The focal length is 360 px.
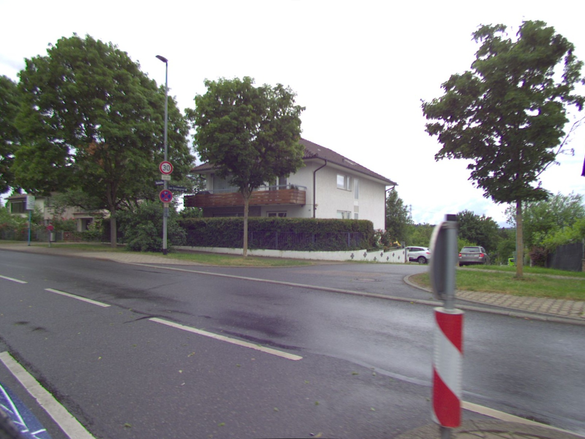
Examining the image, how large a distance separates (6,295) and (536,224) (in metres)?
36.1

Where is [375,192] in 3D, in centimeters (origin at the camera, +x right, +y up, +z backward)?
(797, 248, -3491)

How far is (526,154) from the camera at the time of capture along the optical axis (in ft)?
32.1

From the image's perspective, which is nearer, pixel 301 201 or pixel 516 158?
pixel 516 158

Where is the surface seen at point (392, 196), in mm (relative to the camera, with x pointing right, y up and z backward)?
(12191, 2693, -44074)

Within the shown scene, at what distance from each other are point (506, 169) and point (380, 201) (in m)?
25.9

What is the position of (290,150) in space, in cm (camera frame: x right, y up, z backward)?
(-8, 289, -1567)

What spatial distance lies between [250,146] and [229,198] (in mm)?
12204

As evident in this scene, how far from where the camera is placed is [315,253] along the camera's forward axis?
63.2 ft

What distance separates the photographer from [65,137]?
1868 centimetres

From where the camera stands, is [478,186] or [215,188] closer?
[478,186]

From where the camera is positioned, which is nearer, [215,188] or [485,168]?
[485,168]

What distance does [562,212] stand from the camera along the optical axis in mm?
30918

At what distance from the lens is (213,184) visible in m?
30.4

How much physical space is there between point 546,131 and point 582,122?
1.79 metres

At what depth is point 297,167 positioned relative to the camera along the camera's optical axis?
16881 millimetres

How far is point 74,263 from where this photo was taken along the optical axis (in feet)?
47.6

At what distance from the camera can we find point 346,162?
32972 mm

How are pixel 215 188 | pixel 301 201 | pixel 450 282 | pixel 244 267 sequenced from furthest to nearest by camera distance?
pixel 215 188
pixel 301 201
pixel 244 267
pixel 450 282

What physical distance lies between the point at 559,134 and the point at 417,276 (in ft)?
17.3

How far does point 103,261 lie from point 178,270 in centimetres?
503

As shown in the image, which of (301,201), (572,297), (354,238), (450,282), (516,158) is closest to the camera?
(572,297)

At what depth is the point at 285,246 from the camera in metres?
20.1
